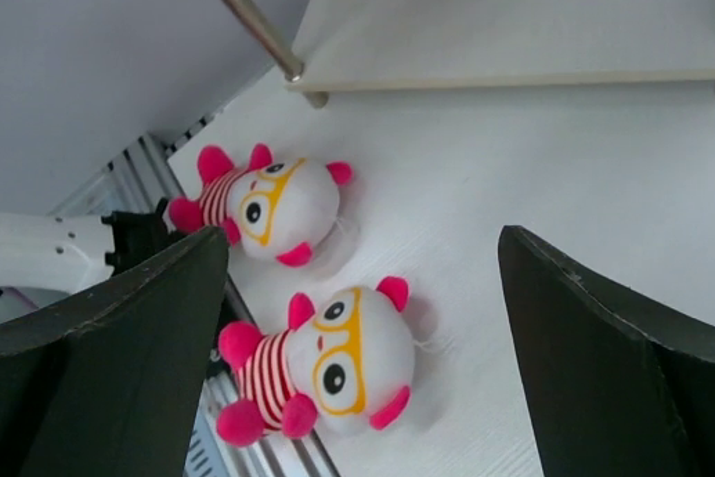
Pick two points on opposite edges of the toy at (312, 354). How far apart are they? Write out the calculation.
Real span ≈ 11.5 cm
Opposite edges: (305, 296), (320, 417)
Apparent span = √((320 - 305)² + (417 - 296)²) = 122 px
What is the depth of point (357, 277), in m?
0.572
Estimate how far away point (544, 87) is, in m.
0.596
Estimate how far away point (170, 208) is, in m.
0.616
